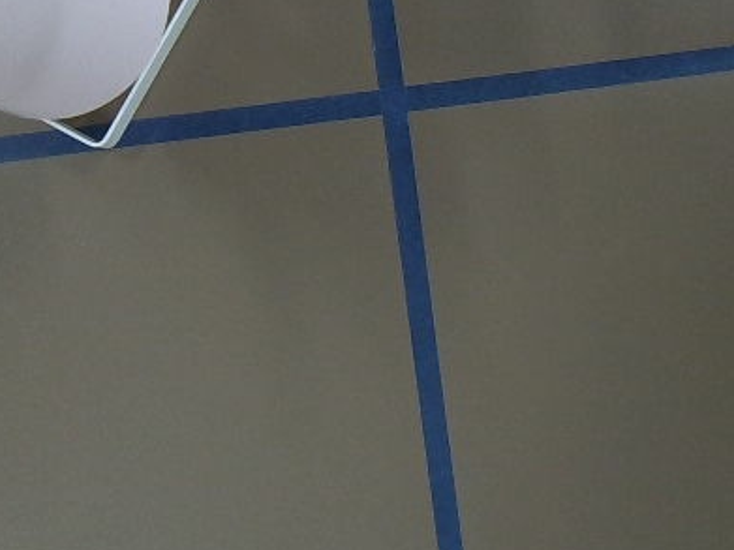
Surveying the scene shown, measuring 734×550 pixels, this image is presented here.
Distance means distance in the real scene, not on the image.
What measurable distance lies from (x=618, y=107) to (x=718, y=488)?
0.529 ft

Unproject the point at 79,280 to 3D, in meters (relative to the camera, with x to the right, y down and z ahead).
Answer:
(-0.112, 0.002, 0.347)

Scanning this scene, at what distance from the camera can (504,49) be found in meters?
0.339

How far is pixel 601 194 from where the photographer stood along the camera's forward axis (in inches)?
13.56

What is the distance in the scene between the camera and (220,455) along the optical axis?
35.4 cm

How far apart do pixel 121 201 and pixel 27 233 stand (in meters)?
0.038

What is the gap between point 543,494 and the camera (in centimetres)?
35.6

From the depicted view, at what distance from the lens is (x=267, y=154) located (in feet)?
1.123

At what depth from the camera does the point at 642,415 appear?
353mm

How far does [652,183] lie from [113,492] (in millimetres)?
247

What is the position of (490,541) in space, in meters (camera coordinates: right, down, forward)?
(0.051, 0.108, 0.358)

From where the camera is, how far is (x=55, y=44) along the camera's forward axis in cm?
21.7

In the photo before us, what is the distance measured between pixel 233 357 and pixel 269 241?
48mm

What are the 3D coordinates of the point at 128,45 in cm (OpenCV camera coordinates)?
(-6.6, -6.3, 24.2)

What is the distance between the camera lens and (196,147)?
0.342 metres

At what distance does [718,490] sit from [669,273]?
9.3 cm

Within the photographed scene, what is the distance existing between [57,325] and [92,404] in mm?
34

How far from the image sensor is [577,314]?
0.349 metres
